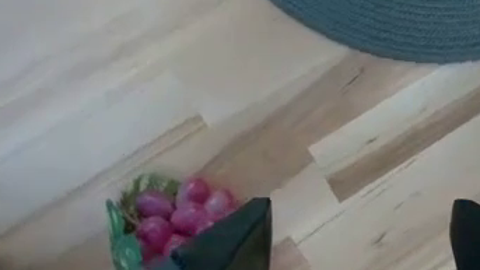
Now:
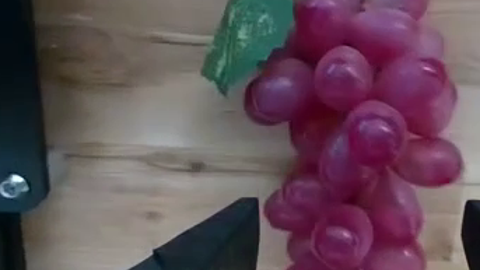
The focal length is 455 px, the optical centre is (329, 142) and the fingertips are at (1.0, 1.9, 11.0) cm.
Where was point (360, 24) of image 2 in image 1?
[175, 220]
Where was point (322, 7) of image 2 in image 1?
[151, 229]
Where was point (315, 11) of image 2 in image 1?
[149, 232]
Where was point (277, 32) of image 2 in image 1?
[137, 257]
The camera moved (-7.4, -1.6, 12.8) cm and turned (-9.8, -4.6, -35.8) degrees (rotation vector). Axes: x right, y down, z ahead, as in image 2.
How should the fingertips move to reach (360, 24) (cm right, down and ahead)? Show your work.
Match in image 1: (175, 220)
Lens distortion: small
Corrected for the turn = (175, 220) rotated by (9.8, 4.6, 35.8) degrees = (220, 54)
Disparity in x = 220 − 360 = -140 px
Pixels from centre = 220 − 329 = -109 px
Depth = (focal length × move right − pixels from centre × move ahead) ÷ disparity = (455 × (-7.4) − (-109) × 12.8) ÷ (-140) = (-3367 − (-1395.2)) ÷ (-140) = -1971.8 ÷ (-140) = 14.1 cm
Right of the camera = (x − centre x) × depth ÷ focal length = (360 − 329) × 14.1 ÷ 455 = 1.0 cm
Down from the camera = (y − centre y) × depth ÷ focal length = (24 − 142) × 14.1 ÷ 455 = -3.7 cm
Offset = (right, down, depth) − fingertips = (1.0, -3.7, 14.1) − (1.0, 1.9, 11.0) = (0.0, -5.6, 3.1) cm
Would closing now pinch that exact spot? no
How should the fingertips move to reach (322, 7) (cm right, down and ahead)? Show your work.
Match in image 1: (151, 229)
Lens distortion: small
Corrected for the turn = (151, 229) rotated by (9.8, 4.6, 35.8) degrees = (196, 48)
Disparity in x = 196 − 322 = -126 px
Pixels from centre = 196 − 329 = -133 px
Depth = (focal length × move right − pixels from centre × move ahead) ÷ disparity = (455 × (-7.4) − (-133) × 12.8) ÷ (-126) = (-3367 − (-1702.4)) ÷ (-126) = -1664.6 ÷ (-126) = 13.2 cm
Right of the camera = (x − centre x) × depth ÷ focal length = (322 − 329) × 13.2 ÷ 455 = -0.2 cm
Down from the camera = (y − centre y) × depth ÷ focal length = (7 − 142) × 13.2 ÷ 455 = -3.9 cm
Offset = (right, down, depth) − fingertips = (-0.2, -3.9, 13.2) − (1.0, 1.9, 11.0) = (-1.2, -5.8, 2.2) cm
Would closing now pinch that exact spot? no
